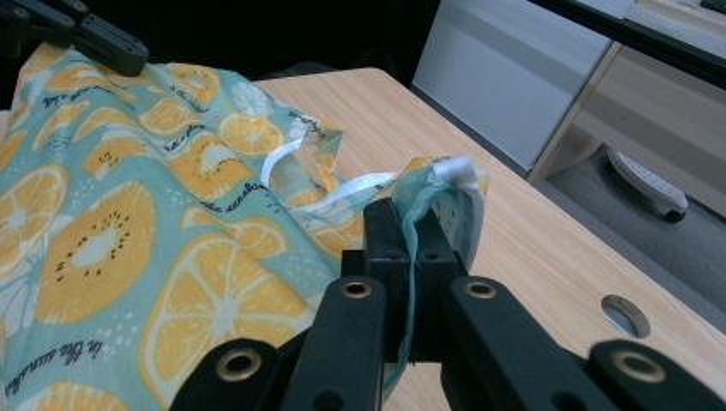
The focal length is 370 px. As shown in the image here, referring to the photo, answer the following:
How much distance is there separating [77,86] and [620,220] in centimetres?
179.1

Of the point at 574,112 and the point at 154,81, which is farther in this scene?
the point at 574,112

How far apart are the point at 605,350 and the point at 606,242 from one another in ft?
5.313

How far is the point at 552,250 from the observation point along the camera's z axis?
0.431 meters

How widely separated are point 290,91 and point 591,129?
1.180m

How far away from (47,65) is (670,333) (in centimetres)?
58.0

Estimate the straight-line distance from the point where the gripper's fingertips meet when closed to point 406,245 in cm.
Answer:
2.5

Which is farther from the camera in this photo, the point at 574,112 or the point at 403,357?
the point at 574,112

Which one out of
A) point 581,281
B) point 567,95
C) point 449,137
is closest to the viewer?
point 581,281

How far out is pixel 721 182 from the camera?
108.7 centimetres

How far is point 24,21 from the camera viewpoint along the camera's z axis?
8.98 inches

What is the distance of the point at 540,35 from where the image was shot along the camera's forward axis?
1.306 metres

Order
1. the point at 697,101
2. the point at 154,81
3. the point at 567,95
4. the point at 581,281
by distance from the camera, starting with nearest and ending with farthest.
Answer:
the point at 154,81 → the point at 581,281 → the point at 697,101 → the point at 567,95

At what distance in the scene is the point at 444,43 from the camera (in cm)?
158.2

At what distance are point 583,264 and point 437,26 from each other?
1.423m

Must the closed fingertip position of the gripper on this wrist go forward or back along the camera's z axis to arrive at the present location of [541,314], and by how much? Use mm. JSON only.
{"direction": "forward", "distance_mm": 250}

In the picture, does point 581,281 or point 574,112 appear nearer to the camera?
point 581,281

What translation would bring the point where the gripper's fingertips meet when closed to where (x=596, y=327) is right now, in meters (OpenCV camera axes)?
(0.222, 0.114, 0.251)

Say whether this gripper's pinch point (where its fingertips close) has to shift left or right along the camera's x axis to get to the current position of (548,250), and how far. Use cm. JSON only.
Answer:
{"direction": "right", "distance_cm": 20.7}

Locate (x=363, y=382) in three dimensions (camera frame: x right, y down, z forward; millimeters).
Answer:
(0, 24, 49)

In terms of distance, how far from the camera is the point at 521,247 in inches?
16.77

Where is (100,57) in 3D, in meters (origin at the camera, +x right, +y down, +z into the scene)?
(-0.182, -0.103, 0.256)

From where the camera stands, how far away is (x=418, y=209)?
9.6 cm

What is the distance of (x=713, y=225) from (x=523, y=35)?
1.208 meters

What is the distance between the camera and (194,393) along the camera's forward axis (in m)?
0.049

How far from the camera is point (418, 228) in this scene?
9.1cm

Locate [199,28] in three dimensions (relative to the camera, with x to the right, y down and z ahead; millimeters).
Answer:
(-515, -560, 1170)
